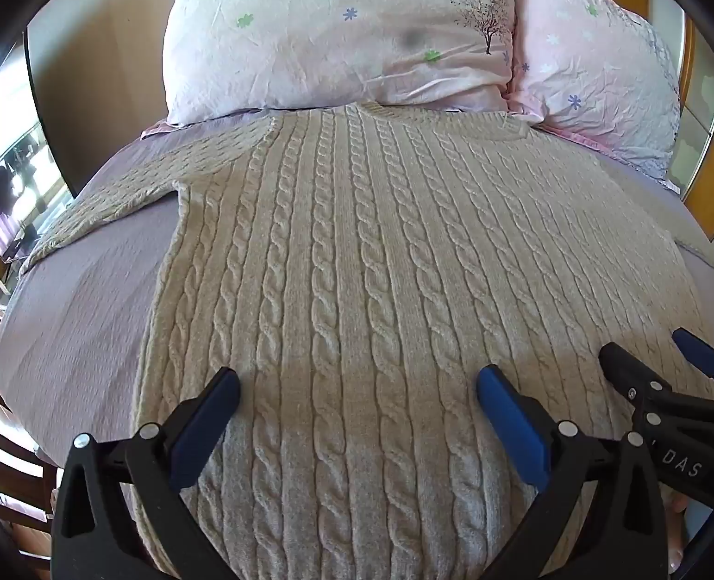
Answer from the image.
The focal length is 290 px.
Compute the depth difference, point (183, 214) minus point (163, 318). Give it in mm.
Answer:
About 45 mm.
Compute the depth difference, point (545, 302) minus point (210, 387). Give it in mm.
Answer:
About 43 mm.
Compute the depth difference, the pillows at (337, 50) minus point (238, 190). Give it in mm.
Answer:
About 65 mm.
I'd like the distance from the camera to point (468, 526). Give it in mm.
Answer:
I'd say 73 mm.
What's the straight distance from point (545, 302) over to point (277, 433) in mm?
Answer:
My estimate is 146 mm.
What is the Euclidean distance between point (210, 387) and the pillows at (337, 50) in mm?
Answer:
367 mm or so.
Estimate the distance from the camera to point (277, 433). Give it in mm.
Answer:
About 97 mm from the camera.
